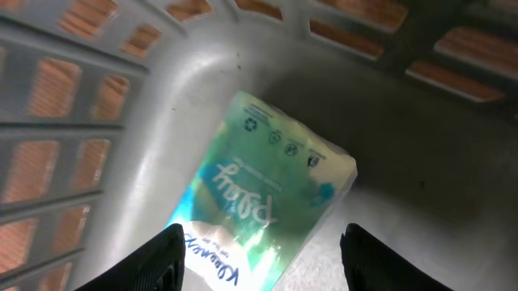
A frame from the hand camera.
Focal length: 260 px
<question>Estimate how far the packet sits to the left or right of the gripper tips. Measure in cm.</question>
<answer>0.5 centimeters right or so.</answer>
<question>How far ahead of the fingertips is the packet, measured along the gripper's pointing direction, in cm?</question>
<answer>Around 0.7 centimeters forward.</answer>
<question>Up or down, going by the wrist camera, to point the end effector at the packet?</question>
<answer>Looks like up.</answer>
